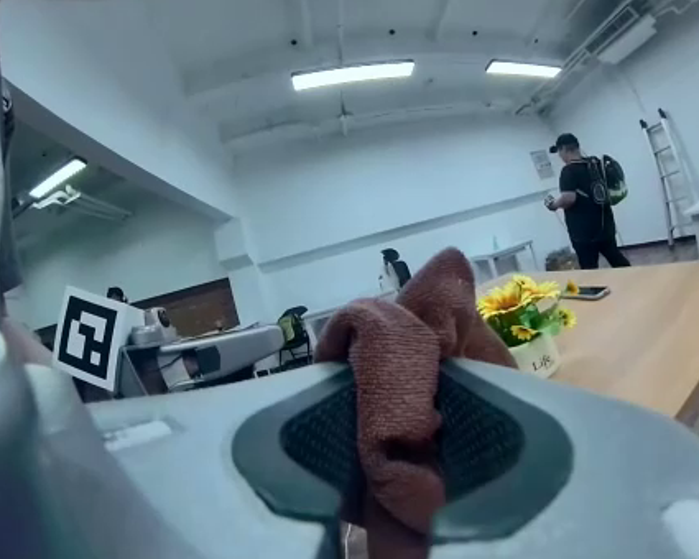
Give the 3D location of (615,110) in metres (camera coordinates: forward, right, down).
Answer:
(1.806, 3.990, -2.465)

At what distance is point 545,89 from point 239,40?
4.464 meters

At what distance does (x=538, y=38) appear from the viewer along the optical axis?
5.718ft

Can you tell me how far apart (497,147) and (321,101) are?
2.963 m

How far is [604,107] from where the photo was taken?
1.970 m

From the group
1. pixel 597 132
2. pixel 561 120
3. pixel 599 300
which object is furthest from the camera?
pixel 561 120

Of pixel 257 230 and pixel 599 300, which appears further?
pixel 257 230

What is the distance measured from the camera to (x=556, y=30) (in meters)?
1.517

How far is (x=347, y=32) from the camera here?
6.091ft

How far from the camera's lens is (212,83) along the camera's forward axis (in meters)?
2.073

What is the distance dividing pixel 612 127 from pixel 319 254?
506.4 centimetres

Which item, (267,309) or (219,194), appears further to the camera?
(267,309)

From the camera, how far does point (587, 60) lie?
1705mm

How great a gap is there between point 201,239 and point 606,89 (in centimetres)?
665.5

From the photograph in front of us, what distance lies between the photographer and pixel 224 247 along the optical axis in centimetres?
322.9

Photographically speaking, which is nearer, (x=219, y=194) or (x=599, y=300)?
(x=599, y=300)

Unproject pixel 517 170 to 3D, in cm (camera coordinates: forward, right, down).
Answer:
(327.9, 281.2, -181.2)

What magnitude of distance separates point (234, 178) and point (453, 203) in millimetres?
3236

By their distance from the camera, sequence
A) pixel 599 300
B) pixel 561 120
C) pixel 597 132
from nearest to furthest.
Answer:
pixel 599 300
pixel 597 132
pixel 561 120

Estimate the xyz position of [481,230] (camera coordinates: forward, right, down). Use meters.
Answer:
(3.370, 1.999, -0.704)

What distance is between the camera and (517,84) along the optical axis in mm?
2645

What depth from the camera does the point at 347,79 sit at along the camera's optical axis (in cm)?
195.2

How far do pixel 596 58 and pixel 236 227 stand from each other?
6008 millimetres
